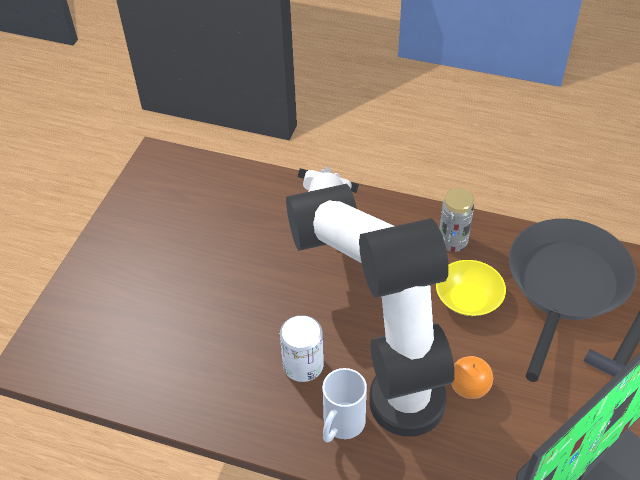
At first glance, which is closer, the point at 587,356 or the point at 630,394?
the point at 630,394

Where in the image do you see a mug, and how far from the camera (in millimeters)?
(344,393), 1495 millimeters

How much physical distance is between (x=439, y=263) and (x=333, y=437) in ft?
1.229

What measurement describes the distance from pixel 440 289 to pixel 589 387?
322 millimetres

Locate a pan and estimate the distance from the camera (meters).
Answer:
(569,275), 1.688 meters

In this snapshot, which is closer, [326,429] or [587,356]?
[326,429]

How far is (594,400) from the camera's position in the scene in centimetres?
104.5

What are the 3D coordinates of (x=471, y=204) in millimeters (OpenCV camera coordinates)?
(289, -68, 1643)

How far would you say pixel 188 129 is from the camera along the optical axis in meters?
3.241

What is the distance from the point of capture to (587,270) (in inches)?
66.72

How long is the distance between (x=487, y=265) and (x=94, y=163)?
1.889 m

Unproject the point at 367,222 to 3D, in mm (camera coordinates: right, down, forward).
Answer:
(76, -28, 1379)

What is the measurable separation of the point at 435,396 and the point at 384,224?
1.100ft

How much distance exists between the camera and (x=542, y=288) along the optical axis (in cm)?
166.9

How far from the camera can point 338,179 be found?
5.440ft

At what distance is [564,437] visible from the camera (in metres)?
1.032

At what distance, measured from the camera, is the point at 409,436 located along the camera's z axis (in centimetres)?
147.2

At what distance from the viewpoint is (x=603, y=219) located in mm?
2908

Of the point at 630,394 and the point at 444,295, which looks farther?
the point at 444,295
